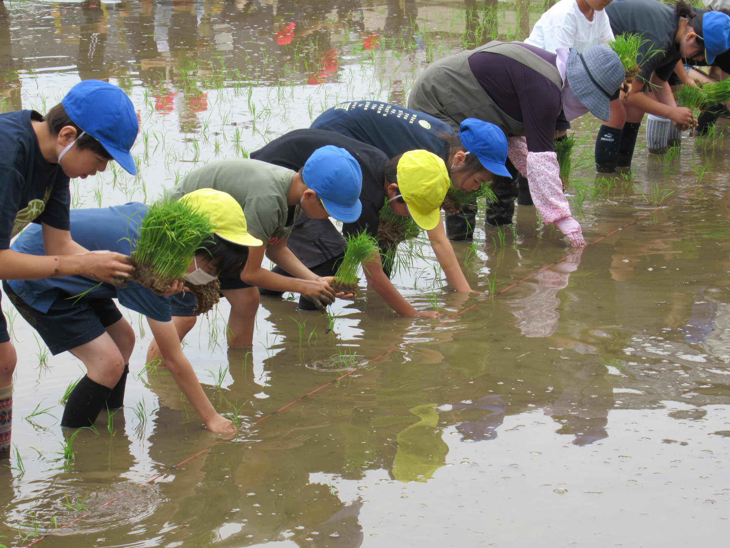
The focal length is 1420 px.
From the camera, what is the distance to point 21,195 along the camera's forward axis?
408cm

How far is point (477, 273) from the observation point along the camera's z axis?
7.97 metres

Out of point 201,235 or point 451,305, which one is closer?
point 201,235

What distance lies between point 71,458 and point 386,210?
2.79 meters

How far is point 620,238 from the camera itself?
8.71 m

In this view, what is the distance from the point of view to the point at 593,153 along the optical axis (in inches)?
464

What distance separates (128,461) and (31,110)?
1166 millimetres

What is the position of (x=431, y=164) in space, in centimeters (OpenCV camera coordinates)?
(28, -47, 608)

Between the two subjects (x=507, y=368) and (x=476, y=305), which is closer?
(x=507, y=368)

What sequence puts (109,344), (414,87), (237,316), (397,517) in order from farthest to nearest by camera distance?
(414,87), (237,316), (109,344), (397,517)

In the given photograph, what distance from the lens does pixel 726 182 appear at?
34.5 feet

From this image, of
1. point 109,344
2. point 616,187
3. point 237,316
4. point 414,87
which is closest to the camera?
point 109,344

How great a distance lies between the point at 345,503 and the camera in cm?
405

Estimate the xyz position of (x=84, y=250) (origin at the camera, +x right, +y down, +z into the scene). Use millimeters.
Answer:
(-951, -79, 4809)

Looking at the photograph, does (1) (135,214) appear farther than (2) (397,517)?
Yes

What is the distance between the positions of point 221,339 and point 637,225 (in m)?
3.64

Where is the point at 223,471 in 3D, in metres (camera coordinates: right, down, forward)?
(-0.44, 0.61, 4.41)

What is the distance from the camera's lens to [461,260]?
834 cm

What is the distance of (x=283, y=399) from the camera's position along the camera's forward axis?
5410 millimetres

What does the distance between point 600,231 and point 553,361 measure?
338 cm

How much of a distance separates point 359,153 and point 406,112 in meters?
0.93

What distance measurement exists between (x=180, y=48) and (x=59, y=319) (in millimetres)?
12087

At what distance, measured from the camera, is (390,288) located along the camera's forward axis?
6.67m
